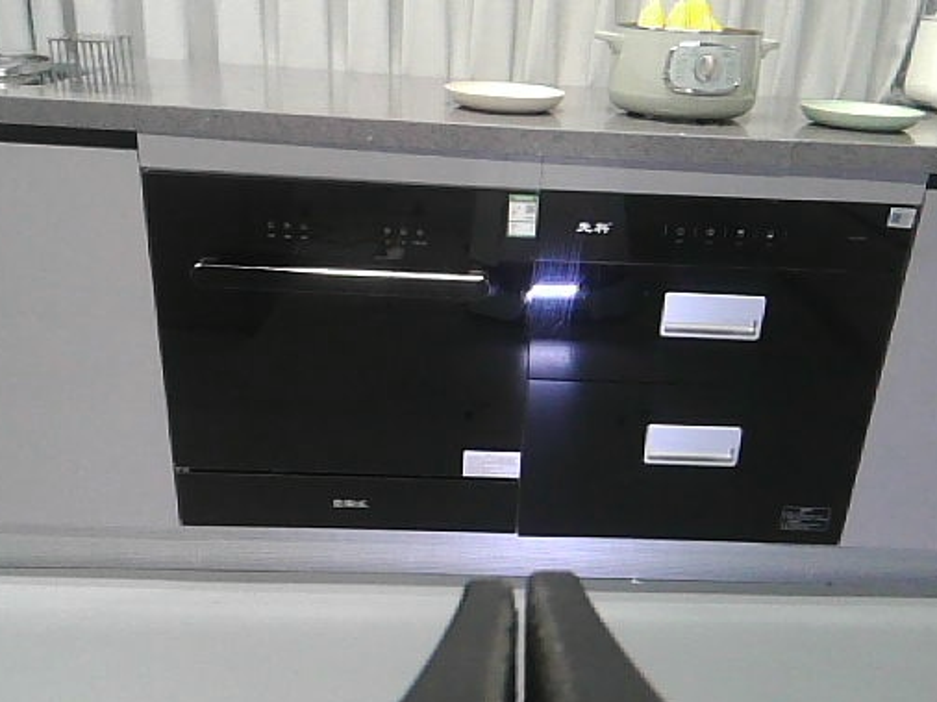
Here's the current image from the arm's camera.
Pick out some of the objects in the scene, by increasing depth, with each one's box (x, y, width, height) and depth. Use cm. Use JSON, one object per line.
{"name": "silver rice cooker", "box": [594, 24, 184, 96], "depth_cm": 140.8}
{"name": "white plate", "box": [800, 100, 126, 32], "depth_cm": 146.4}
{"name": "black built-in oven", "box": [144, 172, 769, 371], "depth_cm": 147.0}
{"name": "white plate", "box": [444, 81, 121, 32], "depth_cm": 154.5}

